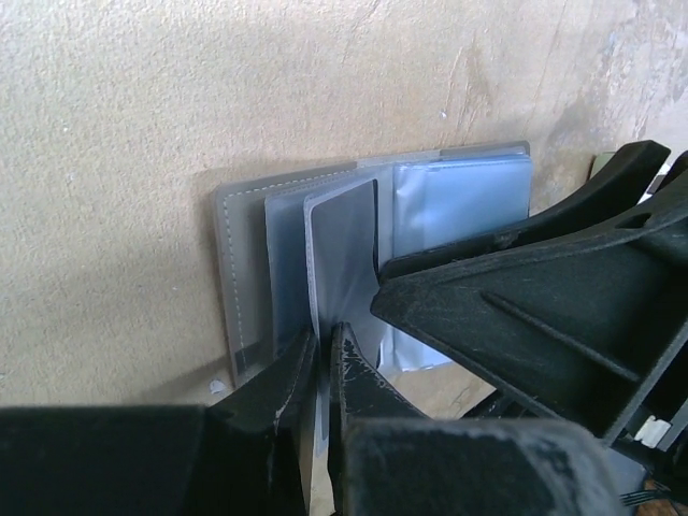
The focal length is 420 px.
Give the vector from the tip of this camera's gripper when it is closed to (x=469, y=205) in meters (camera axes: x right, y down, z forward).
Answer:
(0.059, -0.049, 0.030)

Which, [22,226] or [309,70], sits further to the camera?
[309,70]

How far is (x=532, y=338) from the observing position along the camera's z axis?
0.13 m

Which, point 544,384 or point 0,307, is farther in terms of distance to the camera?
point 544,384

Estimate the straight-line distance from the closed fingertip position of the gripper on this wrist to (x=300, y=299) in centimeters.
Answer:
1.5

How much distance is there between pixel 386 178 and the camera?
0.17 metres

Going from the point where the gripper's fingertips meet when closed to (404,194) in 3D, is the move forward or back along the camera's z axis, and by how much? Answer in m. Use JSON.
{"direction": "forward", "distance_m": 0.021}

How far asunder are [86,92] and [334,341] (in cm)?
9.2

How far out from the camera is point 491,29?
7.47 inches

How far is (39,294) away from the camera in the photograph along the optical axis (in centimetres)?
10.7

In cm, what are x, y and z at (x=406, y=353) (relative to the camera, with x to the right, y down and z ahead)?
(2.6, 4.2, 19.3)

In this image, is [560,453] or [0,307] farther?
[0,307]

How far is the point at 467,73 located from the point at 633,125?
204 mm

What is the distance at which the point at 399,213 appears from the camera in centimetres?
17.2

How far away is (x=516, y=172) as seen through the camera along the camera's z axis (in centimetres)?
18.1

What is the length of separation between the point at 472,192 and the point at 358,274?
0.06 m

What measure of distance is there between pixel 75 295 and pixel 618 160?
20.1cm

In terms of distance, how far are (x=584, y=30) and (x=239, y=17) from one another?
0.21 meters

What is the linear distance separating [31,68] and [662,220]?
0.536 feet

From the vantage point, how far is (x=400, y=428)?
0.106ft

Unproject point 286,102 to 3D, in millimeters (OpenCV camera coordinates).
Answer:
(-21, -52, 137)

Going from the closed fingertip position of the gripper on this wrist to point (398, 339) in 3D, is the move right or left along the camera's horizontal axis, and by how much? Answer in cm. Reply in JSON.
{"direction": "right", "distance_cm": 3.0}

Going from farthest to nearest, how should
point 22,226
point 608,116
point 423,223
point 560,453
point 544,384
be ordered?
point 608,116, point 423,223, point 544,384, point 22,226, point 560,453

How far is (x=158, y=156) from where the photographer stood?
11.7cm

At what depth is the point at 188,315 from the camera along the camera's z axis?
5.27 inches

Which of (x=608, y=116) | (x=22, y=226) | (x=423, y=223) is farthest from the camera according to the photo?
(x=608, y=116)

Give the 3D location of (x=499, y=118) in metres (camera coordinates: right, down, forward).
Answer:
(0.075, -0.072, 0.208)
